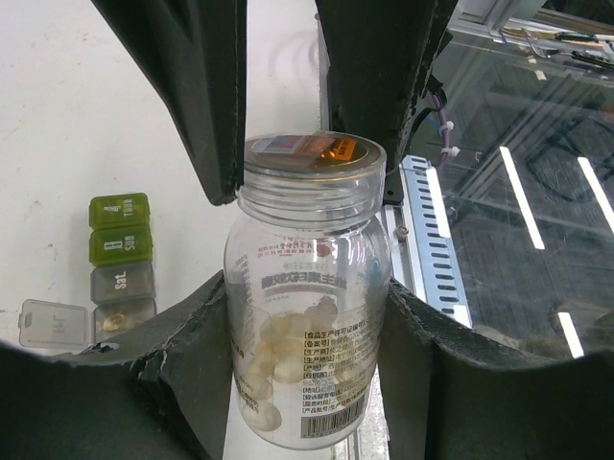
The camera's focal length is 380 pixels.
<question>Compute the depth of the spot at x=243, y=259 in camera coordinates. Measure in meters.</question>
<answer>0.099 m</answer>
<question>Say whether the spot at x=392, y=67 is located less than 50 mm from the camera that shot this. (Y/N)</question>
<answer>N</answer>
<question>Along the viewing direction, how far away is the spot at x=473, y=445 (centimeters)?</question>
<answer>6.1 cm</answer>
